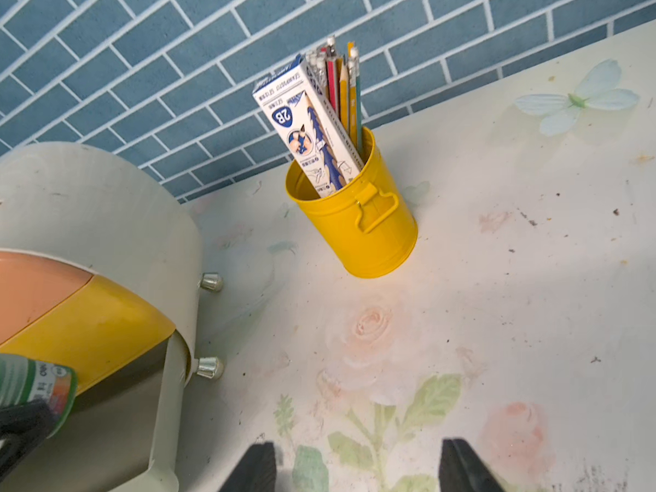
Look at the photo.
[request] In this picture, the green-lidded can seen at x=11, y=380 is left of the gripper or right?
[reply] left
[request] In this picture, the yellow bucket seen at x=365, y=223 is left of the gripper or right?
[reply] right
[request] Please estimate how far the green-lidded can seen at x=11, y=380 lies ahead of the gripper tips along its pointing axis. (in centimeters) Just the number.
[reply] 5.1
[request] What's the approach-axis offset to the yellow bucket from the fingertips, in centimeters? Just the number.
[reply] 25.0
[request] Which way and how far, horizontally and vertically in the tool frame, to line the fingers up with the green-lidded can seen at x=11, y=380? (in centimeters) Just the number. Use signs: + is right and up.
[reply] (-14.2, -2.8)
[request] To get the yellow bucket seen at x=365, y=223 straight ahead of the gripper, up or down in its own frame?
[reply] down
